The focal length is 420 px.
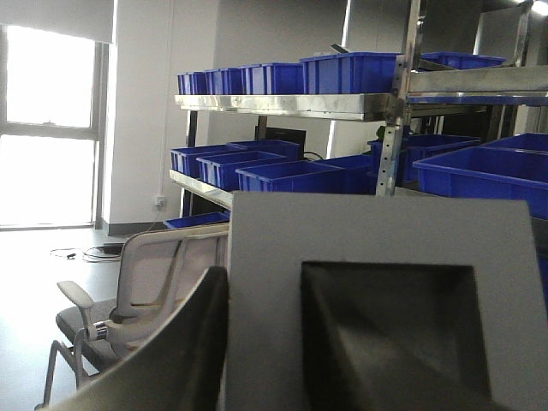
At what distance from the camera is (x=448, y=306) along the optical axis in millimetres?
111

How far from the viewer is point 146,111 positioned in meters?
3.664

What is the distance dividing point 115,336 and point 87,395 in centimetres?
125.7

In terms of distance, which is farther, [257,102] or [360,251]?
[257,102]

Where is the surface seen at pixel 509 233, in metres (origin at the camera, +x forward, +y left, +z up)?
(0.112, -0.064, -0.012)

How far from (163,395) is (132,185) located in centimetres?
388.0

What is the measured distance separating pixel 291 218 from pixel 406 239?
0.030 metres

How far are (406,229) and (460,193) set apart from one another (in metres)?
1.353

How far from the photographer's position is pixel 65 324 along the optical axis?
1.460 metres

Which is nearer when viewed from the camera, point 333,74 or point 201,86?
point 333,74

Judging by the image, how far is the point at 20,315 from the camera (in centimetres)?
238.0

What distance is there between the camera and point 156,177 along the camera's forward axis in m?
3.862

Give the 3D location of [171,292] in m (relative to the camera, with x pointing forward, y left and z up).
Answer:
(1.228, 0.266, -0.305)

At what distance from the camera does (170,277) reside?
1.223 meters

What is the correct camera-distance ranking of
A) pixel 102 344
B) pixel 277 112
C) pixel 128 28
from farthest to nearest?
1. pixel 128 28
2. pixel 277 112
3. pixel 102 344

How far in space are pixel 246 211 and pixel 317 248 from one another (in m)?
0.020

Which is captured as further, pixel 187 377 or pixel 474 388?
pixel 474 388

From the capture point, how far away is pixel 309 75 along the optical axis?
1782 mm

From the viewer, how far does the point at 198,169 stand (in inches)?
107.14

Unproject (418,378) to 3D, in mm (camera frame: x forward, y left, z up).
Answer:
(67, -24, -30)

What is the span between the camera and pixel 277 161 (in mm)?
2582

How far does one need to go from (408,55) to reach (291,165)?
36.64 inches

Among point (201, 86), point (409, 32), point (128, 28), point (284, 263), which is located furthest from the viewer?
point (128, 28)
